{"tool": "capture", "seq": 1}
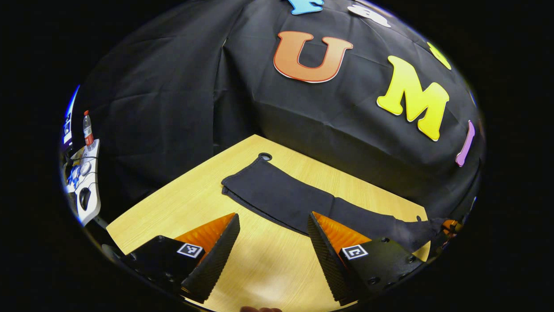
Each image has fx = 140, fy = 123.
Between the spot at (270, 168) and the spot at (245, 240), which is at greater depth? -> the spot at (270, 168)
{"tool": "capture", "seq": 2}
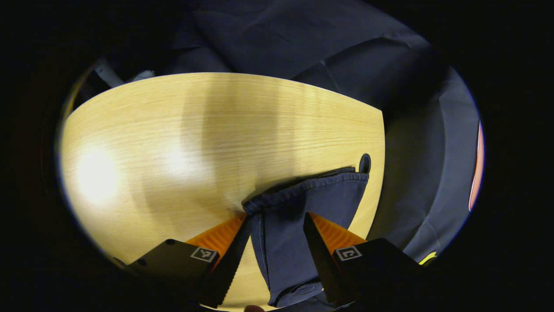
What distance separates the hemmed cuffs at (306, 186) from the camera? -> 6.8 inches
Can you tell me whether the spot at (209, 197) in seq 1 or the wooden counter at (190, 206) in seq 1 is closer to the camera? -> the wooden counter at (190, 206) in seq 1
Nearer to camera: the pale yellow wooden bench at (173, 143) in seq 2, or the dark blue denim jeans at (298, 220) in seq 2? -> the pale yellow wooden bench
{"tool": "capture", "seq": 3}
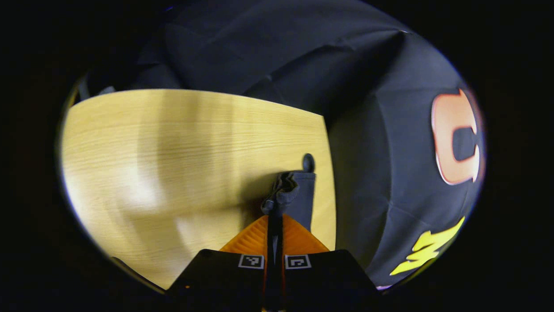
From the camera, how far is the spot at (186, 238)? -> 5.1 inches
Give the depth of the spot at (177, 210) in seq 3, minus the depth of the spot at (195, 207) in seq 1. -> -5.8 inches
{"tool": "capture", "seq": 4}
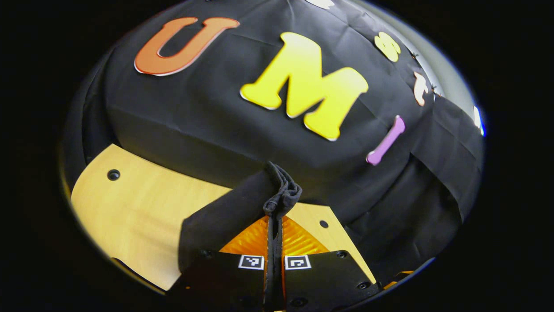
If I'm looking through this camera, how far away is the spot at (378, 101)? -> 15.5 inches
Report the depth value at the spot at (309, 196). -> 24.2 inches
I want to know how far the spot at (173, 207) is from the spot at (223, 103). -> 14.5 inches
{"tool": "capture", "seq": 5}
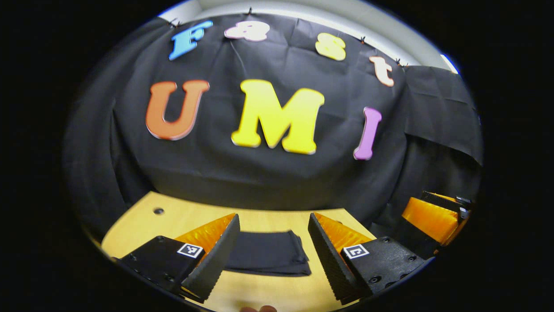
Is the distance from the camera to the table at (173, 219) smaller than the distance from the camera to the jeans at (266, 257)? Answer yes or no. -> no
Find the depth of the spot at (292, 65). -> 18.5 inches
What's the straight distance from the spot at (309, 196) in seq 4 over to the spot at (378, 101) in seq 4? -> 21.5 inches
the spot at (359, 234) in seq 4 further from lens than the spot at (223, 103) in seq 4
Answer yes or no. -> yes
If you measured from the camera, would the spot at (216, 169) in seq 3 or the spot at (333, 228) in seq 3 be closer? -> the spot at (216, 169) in seq 3
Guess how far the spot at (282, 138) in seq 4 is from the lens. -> 16.4 inches
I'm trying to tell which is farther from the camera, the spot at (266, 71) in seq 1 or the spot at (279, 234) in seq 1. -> the spot at (266, 71) in seq 1
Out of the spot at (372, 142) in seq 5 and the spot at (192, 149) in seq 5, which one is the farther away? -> the spot at (372, 142) in seq 5
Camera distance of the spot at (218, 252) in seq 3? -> 2.5 inches
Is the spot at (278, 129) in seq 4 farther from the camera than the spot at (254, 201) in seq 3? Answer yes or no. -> yes
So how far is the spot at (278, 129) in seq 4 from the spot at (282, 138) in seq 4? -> 1.3 inches
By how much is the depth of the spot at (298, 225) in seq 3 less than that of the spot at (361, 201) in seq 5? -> 24.2 inches
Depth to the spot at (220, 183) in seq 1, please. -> 14.8 inches
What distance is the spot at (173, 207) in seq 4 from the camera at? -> 12.3 inches
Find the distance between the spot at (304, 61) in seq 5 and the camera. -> 18.5 inches
